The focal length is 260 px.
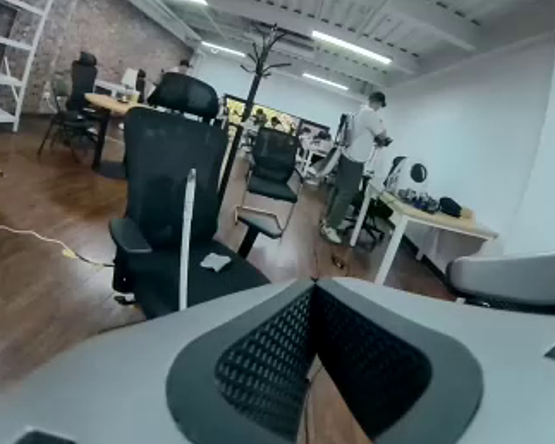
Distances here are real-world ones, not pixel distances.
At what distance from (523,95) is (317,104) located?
4419 mm

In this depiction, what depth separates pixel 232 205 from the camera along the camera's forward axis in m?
3.05

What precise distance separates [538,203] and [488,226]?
0.70 metres

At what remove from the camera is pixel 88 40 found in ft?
10.35

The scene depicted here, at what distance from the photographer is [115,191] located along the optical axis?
7.689ft

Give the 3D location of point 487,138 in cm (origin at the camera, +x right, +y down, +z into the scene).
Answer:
(216.2, -74.4, 206.1)

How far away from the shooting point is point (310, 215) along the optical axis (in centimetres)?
354.3

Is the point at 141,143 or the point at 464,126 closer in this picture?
the point at 141,143

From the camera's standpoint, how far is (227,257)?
117.2cm

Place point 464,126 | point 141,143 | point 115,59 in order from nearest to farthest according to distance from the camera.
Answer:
point 141,143 → point 464,126 → point 115,59

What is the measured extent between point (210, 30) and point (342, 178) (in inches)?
189.36

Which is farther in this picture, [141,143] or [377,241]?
[377,241]

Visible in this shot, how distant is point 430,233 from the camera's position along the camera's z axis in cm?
295.5

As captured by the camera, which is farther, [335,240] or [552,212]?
[335,240]

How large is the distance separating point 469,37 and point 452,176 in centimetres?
177.2

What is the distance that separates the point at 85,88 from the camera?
285.0 centimetres

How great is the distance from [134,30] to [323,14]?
3.91m

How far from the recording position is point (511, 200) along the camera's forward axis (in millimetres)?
1740

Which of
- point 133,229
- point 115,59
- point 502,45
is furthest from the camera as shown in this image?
point 115,59

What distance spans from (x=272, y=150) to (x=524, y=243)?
2.43 meters

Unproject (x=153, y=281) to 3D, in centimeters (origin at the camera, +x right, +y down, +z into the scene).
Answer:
(-43.1, 22.0, 92.1)

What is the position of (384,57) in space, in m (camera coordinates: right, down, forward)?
(1.498, -2.291, 2.969)

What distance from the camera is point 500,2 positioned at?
1.42 m
